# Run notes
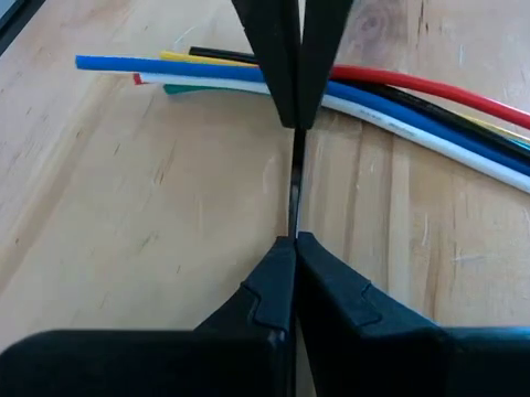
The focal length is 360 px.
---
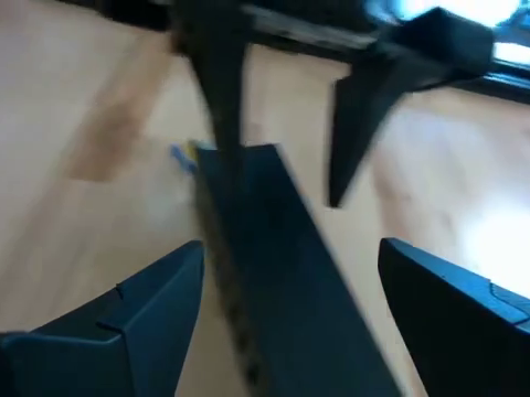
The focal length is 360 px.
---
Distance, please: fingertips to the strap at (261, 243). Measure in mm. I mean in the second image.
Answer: 82 mm.
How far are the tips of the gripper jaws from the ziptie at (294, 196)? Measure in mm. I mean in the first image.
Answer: 20 mm.
